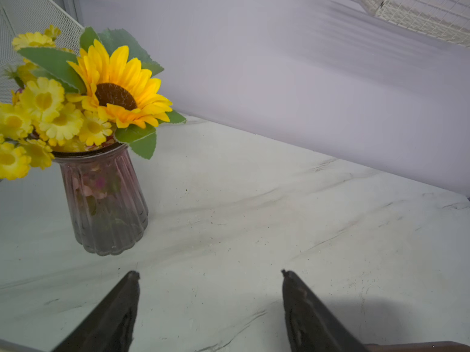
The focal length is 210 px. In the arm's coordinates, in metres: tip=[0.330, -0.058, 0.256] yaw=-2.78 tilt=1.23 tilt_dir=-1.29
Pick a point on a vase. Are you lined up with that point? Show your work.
Vase: pixel (109, 212)
Spot straight below the gripper: (169, 339)
Gap right in the picture: about -0.092 m
Gap up in the picture: about 0.098 m
Picture right, in the arm's axes = (cos(yaw), sin(yaw)) = (cos(-2.78), sin(-2.78)) = (-0.935, -0.354)
Picture up, in the arm's axes = (-sin(yaw), cos(yaw)) = (0.354, -0.935)
Move = gap right * picture right + gap up * picture up = -0.092 * (-0.935, -0.354) + 0.098 * (0.354, -0.935) = (0.121, -0.059) m
New position = tip + move = (0.330, -0.058) + (0.121, -0.059) = (0.451, -0.117) m
Distance to move = sqrt(0.121^2 + (-0.059)^2) = 0.135 m
Lined up (within 0.02 m)? 0.135 >= 0.02, so no
